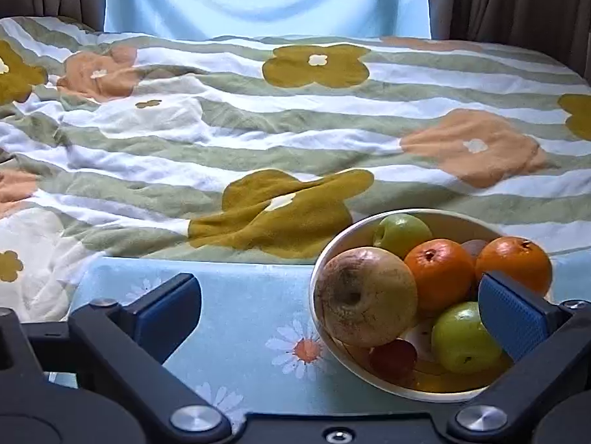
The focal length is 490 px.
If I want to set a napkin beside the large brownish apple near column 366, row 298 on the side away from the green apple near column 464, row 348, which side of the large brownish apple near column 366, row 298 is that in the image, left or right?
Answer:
left
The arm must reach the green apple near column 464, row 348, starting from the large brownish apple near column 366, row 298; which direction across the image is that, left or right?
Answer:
right
